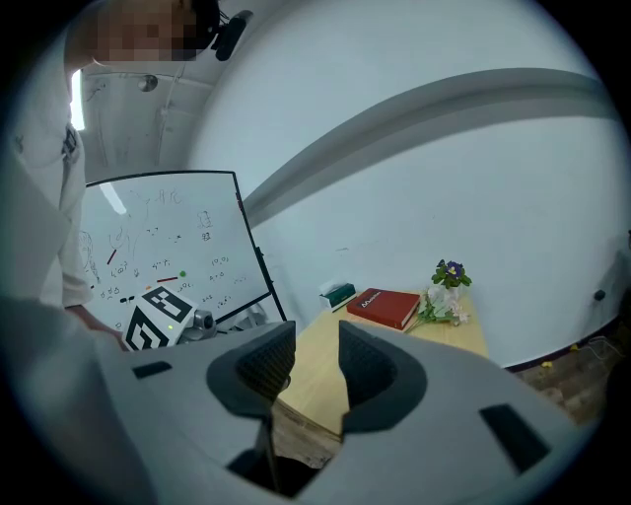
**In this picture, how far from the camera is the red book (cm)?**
47.2 cm

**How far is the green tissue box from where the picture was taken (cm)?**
65.6 cm

